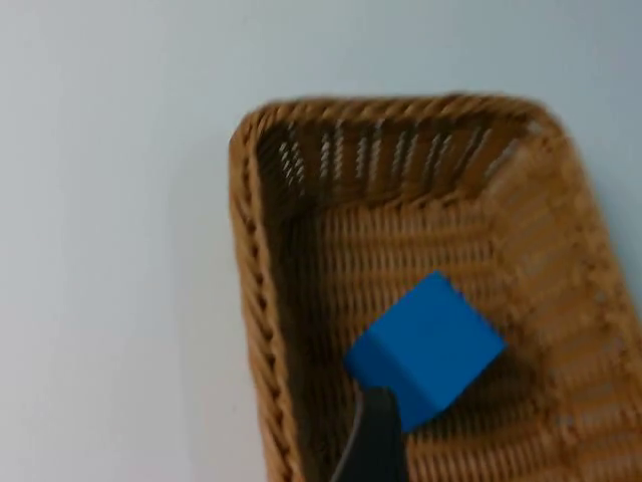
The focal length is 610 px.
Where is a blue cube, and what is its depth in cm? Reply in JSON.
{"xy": [431, 343], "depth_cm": 29.2}
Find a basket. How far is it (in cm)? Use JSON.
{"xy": [359, 196], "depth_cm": 38.0}
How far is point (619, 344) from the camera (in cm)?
31.9
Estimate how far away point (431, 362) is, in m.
0.288
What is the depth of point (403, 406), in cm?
30.7
